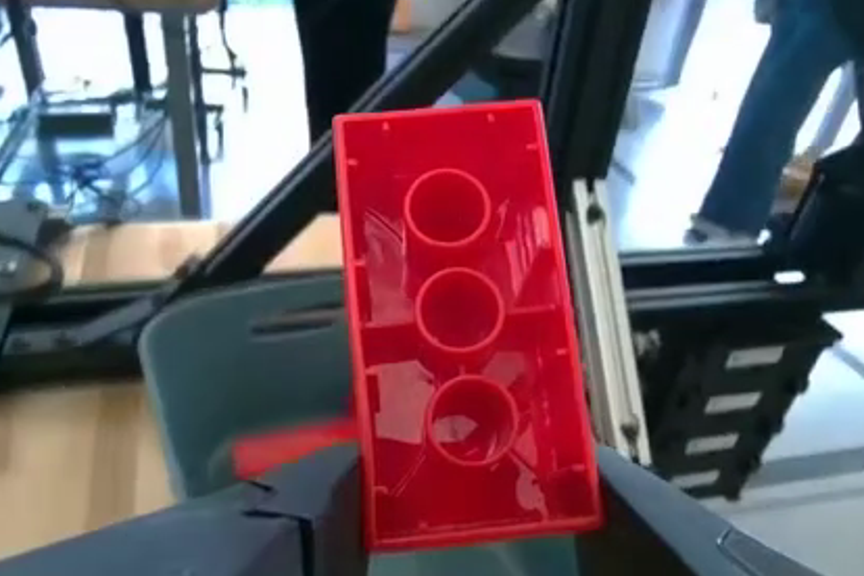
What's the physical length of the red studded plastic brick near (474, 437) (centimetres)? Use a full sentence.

Taking its longest dimension, the red studded plastic brick near (474, 437) measures about 6.4 centimeters.

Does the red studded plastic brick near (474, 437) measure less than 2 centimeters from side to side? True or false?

False.

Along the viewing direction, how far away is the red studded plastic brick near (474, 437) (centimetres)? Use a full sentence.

The photo places the red studded plastic brick near (474, 437) at a depth of 9.5 centimeters.

